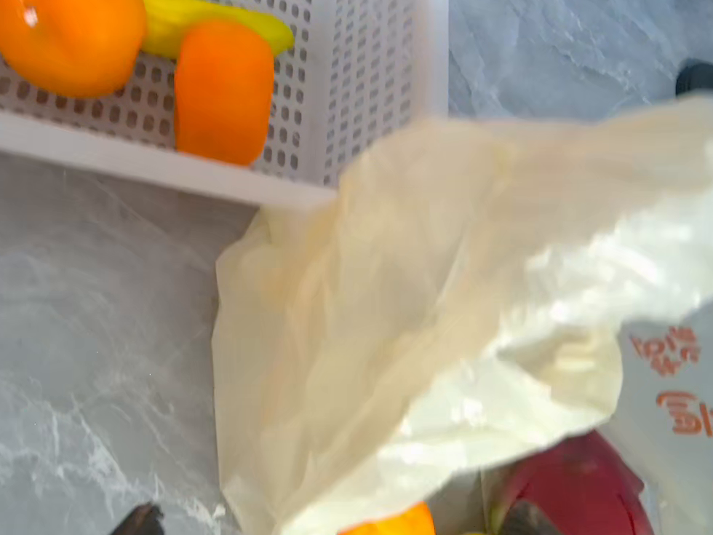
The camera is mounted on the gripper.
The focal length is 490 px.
What is the distance between the camera and the pink dragon fruit @ <588, 494>? No need to be exact.
Answer: The estimated depth of the pink dragon fruit @ <588, 494> from the camera is 31 cm.
From the camera's point of view, which is nearer: the spot at <49, 72> or the spot at <105, 145>?
Answer: Between the spot at <49, 72> and the spot at <105, 145>, the lens is nearest to the spot at <105, 145>.
How much farther than the spot at <110, 475> is the spot at <139, 89> from the camera? No need to be exact.
Answer: Subtracting the depth of the spot at <110, 475> from that of the spot at <139, 89> gives 4 cm.
distance from the pink dragon fruit @ <588, 494> to the spot at <105, 145>? No need to be exact.
Answer: Between the pink dragon fruit @ <588, 494> and the spot at <105, 145>, the distance is 32 cm.
Which has the larger depth value, the spot at <215, 96> or the spot at <569, 29>?
Answer: Given the spot at <215, 96> and the spot at <569, 29>, the farther one from the lens is the spot at <569, 29>.
What distance is the spot at <141, 85> from the camera at? No need to be exact.
Answer: The depth of the spot at <141, 85> is 30 cm.
